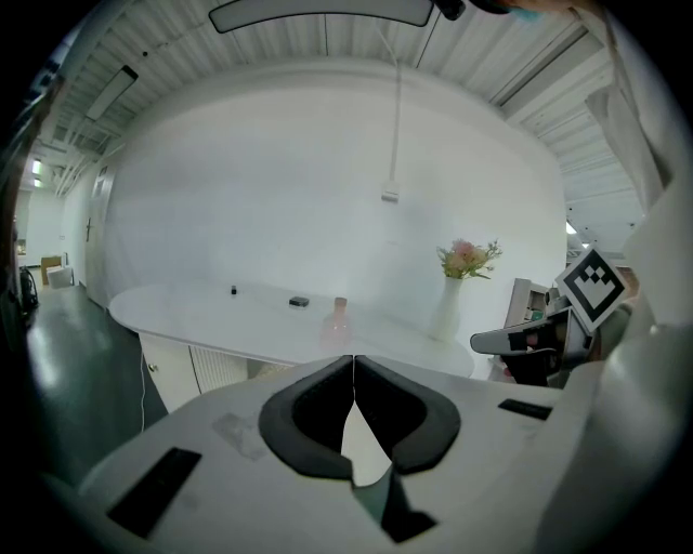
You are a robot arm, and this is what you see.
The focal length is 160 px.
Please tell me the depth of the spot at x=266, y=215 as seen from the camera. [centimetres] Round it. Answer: Roughly 76 cm.
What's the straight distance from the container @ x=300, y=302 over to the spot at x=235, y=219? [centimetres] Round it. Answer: ~62 cm
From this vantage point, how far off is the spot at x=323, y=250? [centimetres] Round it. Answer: Depth: 79 cm.
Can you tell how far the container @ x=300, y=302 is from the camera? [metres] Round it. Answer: It's about 0.59 m away.
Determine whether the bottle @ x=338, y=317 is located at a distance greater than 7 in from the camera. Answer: yep
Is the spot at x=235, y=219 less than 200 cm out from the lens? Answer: yep
